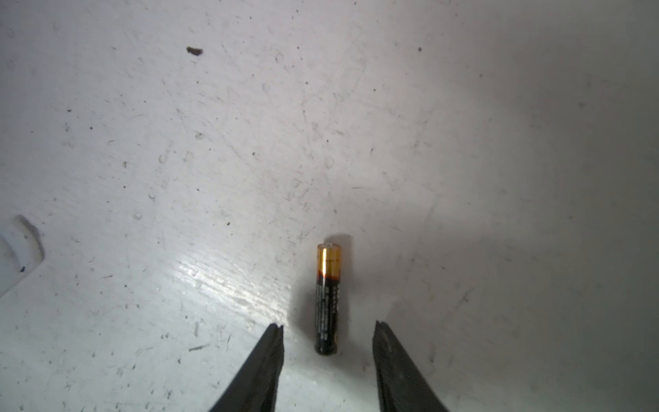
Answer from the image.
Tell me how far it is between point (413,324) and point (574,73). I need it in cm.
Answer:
11.8 cm
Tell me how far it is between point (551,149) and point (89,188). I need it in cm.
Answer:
21.1 cm
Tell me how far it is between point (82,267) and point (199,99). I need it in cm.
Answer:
9.9 cm
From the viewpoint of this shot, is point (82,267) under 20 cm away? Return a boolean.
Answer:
true
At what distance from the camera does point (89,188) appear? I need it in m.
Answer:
0.114 m
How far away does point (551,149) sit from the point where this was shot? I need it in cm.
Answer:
9.5 cm
